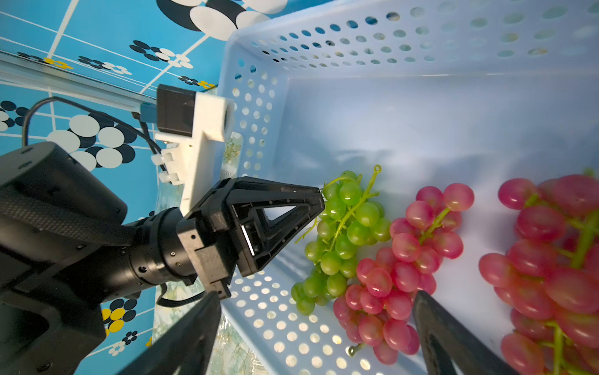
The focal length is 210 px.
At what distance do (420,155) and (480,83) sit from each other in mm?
60

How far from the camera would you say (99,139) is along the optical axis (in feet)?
1.65

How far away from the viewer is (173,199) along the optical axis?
0.48 m

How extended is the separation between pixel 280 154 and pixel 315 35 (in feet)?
0.45

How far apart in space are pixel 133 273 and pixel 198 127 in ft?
0.42

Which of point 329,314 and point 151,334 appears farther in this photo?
point 151,334

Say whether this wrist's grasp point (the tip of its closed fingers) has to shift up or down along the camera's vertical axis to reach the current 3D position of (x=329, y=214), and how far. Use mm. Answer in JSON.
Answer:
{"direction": "up", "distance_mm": 23}

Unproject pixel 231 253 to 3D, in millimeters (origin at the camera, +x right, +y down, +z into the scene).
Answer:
(-64, 53, 169)

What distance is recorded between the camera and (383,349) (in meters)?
0.16

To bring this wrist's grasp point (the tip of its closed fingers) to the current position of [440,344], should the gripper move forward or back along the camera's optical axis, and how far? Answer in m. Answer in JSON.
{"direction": "back", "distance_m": 0.023}

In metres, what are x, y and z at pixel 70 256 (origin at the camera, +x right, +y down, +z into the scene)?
(-0.170, 0.048, 0.147)

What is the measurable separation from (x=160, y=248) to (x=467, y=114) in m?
0.26

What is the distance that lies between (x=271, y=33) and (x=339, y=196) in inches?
5.88

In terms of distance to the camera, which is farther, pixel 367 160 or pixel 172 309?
pixel 172 309

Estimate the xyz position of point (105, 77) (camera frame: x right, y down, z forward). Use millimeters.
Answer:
(-440, -212, 445)

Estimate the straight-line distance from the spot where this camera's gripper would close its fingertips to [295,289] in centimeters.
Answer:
13.8

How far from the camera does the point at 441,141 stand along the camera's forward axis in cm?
16.4

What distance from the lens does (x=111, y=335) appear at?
21.52 inches

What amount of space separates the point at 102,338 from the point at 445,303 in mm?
274

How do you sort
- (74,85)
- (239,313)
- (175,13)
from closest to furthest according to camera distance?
(239,313), (175,13), (74,85)

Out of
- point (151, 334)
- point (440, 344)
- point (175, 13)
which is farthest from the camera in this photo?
point (151, 334)

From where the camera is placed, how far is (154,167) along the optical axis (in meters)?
0.59

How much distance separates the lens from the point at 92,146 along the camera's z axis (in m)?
0.49

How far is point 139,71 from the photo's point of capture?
409 millimetres

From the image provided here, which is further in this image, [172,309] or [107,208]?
[172,309]

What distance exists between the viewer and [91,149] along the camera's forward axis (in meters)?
0.49

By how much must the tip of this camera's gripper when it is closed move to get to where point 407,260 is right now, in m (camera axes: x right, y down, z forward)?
(0.064, -0.002, 0.046)
